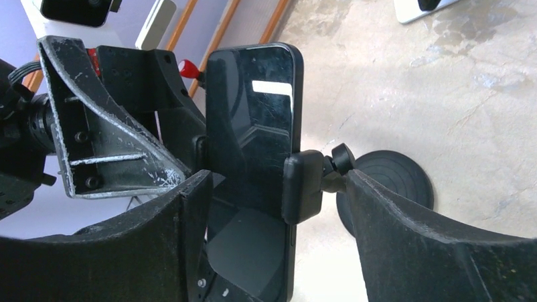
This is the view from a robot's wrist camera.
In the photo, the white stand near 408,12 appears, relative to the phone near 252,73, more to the right.
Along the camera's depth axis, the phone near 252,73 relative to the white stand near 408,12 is closer.
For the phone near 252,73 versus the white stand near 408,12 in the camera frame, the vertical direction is down.
